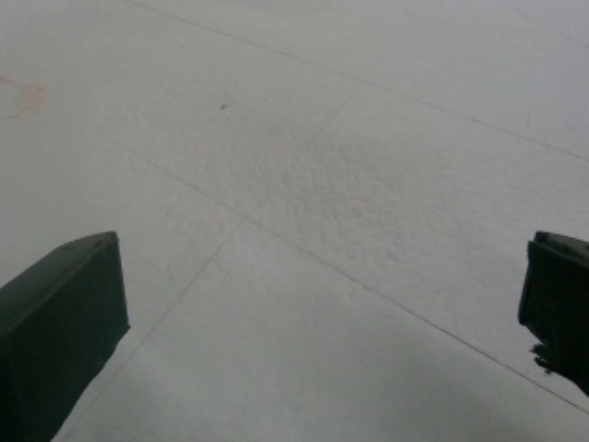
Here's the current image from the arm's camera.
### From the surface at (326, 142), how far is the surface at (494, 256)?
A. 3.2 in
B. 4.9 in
A

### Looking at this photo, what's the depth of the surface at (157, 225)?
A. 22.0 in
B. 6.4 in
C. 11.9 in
B

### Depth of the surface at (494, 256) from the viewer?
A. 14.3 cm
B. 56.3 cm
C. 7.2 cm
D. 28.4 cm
A

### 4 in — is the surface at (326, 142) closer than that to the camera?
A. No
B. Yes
A

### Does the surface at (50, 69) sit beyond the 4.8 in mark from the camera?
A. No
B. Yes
B

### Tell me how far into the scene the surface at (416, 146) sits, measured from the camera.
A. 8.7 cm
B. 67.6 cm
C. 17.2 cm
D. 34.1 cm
C

